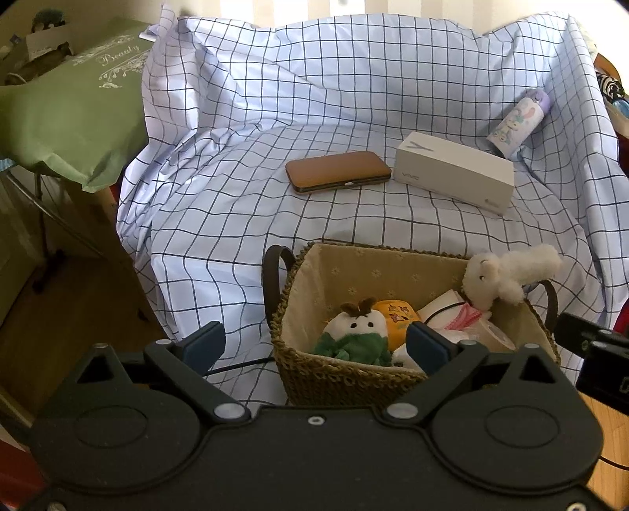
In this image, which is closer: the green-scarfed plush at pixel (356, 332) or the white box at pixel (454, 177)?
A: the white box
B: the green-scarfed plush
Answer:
B
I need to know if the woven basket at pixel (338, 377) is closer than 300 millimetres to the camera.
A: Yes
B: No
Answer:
A
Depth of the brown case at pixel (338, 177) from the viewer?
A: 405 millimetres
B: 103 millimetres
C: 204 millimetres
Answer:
A
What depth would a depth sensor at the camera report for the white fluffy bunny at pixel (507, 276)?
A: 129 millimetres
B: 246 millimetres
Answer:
B
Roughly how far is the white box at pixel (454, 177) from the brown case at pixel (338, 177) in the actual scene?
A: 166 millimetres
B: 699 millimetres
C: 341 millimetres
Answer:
A
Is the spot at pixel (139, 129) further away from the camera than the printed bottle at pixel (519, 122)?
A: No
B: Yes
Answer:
A
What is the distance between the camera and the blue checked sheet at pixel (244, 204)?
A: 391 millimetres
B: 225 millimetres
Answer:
A
